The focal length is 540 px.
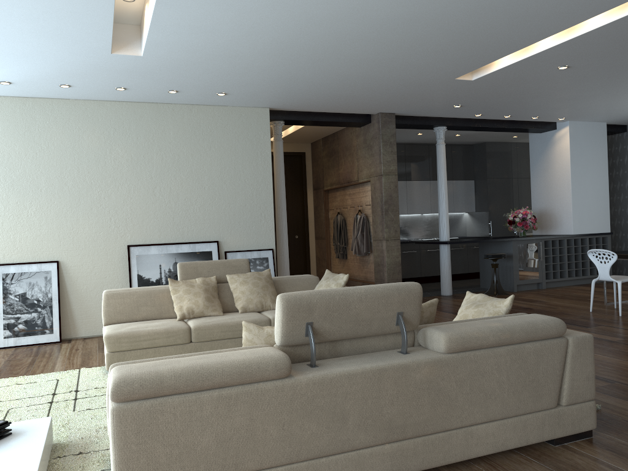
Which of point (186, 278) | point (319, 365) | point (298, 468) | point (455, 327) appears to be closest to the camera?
point (298, 468)

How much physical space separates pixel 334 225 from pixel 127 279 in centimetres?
434

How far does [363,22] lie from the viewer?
468 cm

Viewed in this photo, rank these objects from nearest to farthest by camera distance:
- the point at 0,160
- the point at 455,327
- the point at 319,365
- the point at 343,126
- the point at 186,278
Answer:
the point at 319,365, the point at 455,327, the point at 186,278, the point at 0,160, the point at 343,126

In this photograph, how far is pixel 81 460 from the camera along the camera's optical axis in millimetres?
3010

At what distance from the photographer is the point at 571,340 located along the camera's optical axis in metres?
3.00

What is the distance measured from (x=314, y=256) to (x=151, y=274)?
4.59 metres

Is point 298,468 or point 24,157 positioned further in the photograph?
point 24,157

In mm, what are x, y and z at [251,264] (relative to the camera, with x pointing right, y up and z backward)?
(-877, -406, -7587)

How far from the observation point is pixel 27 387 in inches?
179

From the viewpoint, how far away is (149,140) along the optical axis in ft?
23.4

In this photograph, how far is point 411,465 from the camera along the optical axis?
2.61 m

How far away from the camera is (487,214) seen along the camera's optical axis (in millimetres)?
12000

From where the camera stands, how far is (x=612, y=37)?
5.33 metres

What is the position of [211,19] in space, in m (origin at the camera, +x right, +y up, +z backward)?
(-0.84, 1.77, -4.46)

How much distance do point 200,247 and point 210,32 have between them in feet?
10.9

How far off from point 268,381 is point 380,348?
0.73 metres

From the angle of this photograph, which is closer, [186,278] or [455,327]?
[455,327]

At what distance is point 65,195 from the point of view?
6767 millimetres

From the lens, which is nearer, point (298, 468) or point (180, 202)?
point (298, 468)

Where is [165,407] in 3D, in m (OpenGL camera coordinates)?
(-0.60, -0.69, -2.20)

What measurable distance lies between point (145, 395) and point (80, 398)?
2.39 metres

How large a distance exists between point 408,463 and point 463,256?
31.3 feet
